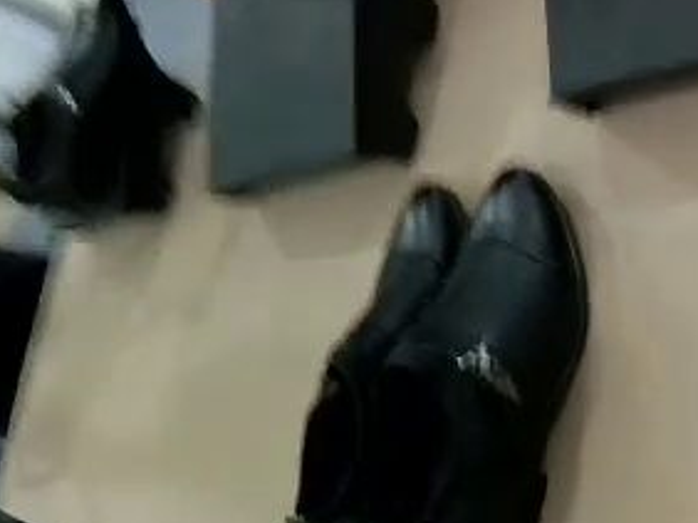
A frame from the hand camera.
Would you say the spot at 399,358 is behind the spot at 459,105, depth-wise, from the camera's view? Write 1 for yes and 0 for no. 0
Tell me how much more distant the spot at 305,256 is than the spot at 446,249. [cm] My estimate is 18.0 cm.
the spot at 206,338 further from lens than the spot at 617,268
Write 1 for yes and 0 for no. 1
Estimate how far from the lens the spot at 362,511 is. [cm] About 48.5 cm from the camera.
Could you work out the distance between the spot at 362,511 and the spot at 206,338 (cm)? The distance is about 41.2 cm.
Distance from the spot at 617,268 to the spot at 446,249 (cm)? roughly 12.2 cm
